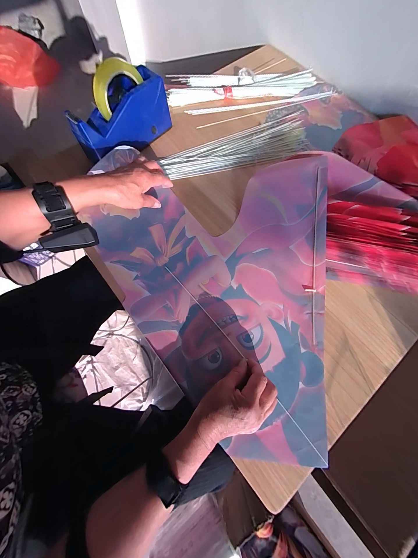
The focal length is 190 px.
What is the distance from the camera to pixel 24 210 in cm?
24.4

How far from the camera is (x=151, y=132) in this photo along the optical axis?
0.424m

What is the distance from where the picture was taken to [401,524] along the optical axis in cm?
27.4

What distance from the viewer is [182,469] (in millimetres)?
229

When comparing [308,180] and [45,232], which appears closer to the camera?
[45,232]

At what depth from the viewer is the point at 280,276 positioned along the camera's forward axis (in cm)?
35.5

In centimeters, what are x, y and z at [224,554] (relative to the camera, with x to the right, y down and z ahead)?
(2.6, 45.5, 30.9)

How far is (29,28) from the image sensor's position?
1317 mm

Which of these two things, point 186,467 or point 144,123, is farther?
point 144,123

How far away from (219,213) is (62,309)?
356mm

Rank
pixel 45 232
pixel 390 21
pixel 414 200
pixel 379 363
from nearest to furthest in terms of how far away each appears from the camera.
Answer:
1. pixel 45 232
2. pixel 379 363
3. pixel 414 200
4. pixel 390 21

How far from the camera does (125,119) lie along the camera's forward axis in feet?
1.238

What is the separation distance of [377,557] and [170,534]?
0.371 meters

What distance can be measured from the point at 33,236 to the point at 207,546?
1.905ft

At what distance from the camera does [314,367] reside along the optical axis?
0.315m

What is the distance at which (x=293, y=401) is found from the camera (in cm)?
30.1

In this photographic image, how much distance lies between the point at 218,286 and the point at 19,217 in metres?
0.300

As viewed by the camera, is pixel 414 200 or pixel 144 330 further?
pixel 414 200

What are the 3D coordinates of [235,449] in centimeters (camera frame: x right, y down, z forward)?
(4.0, 25.2, 27.6)

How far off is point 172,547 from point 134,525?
254 millimetres

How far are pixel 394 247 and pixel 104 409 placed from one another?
60.7cm

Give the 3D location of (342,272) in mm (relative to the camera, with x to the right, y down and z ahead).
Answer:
(257, -13, 360)

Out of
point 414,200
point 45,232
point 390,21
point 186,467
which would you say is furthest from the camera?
point 390,21
